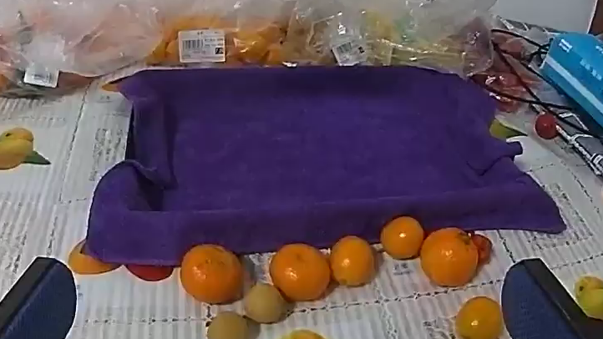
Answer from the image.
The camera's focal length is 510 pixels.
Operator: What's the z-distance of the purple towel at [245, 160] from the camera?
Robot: around 45.8 centimeters
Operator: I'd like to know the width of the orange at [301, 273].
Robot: around 4.2 centimeters
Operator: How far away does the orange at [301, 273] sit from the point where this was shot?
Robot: around 33.4 centimeters
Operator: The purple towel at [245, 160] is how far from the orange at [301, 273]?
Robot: around 14.8 centimeters
